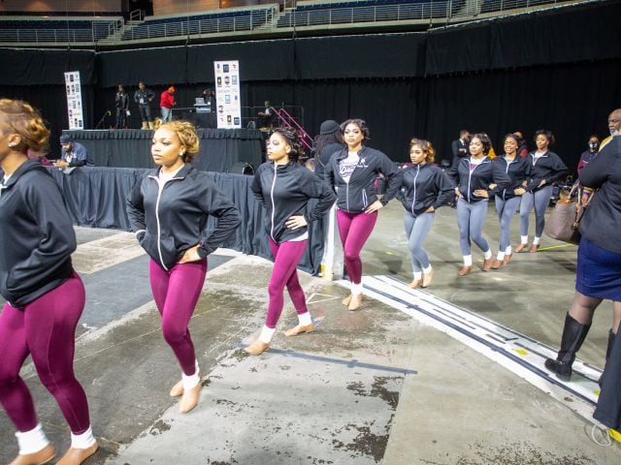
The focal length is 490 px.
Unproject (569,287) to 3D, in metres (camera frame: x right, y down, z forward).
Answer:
(3.05, 0.65, 5.72)

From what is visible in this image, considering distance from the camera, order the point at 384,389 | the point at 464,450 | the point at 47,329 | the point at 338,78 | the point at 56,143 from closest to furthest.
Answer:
the point at 47,329 < the point at 464,450 < the point at 384,389 < the point at 338,78 < the point at 56,143

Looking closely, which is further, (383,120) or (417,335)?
(383,120)

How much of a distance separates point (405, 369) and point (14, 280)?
8.28 feet

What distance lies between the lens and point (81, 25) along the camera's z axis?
2340cm

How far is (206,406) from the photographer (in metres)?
3.00

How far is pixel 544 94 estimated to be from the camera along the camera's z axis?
13887mm

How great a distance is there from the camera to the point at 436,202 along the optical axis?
5.35 meters

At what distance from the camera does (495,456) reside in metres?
2.52

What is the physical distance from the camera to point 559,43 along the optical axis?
12.2m

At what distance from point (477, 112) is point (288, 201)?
1383cm

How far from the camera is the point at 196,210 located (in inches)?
110

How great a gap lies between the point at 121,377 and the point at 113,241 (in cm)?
494

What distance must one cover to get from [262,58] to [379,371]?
55.9 ft

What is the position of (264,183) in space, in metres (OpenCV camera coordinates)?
(-0.36, -0.38, 3.81)

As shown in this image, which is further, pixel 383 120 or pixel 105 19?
pixel 105 19

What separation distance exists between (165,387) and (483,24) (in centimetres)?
1377

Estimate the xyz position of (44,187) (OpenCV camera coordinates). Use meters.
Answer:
(-1.14, -0.19, 2.11)

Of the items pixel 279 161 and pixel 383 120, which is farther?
pixel 383 120

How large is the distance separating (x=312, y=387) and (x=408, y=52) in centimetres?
1516

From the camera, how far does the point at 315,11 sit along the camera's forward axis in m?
19.2

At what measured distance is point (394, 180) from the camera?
492 centimetres

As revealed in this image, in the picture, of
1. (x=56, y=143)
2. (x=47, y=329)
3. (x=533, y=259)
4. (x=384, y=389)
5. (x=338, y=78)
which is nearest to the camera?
(x=47, y=329)
